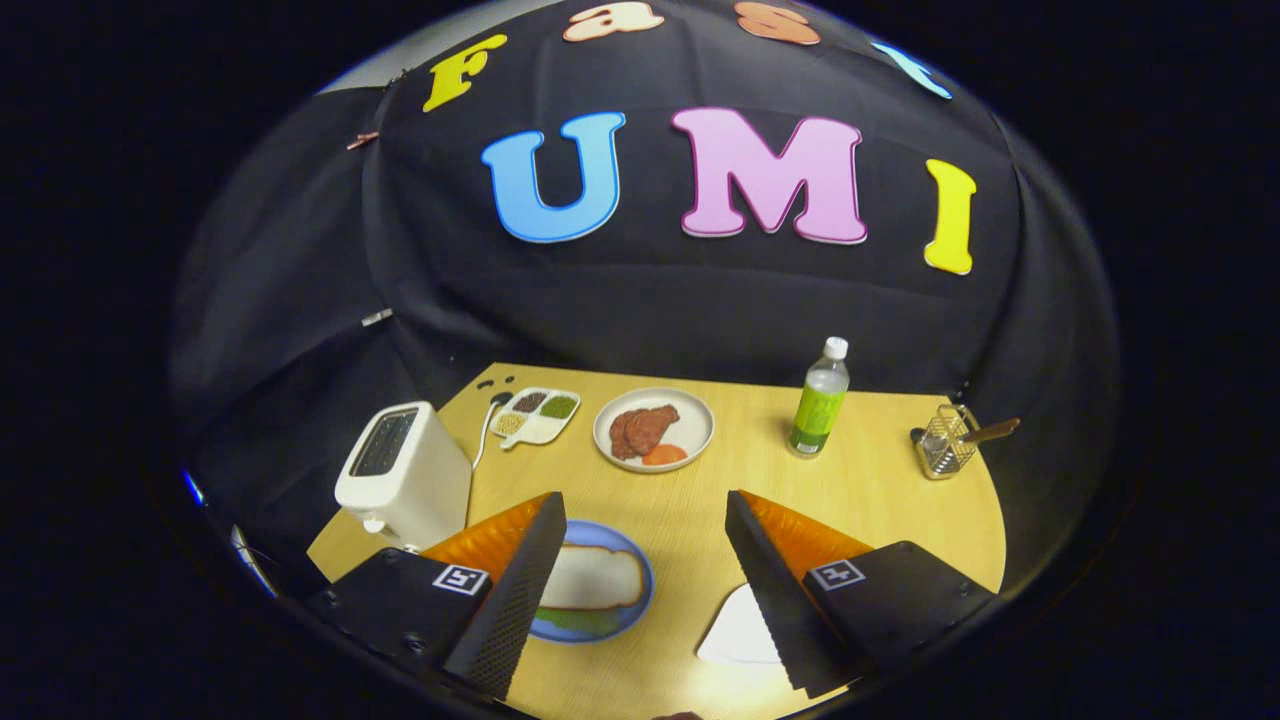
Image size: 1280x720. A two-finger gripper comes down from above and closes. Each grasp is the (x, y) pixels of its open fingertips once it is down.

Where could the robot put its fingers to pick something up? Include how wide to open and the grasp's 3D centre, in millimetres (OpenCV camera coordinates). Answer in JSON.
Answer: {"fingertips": [[806, 358], [858, 365]], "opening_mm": 73, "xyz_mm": [235, -17, 374]}

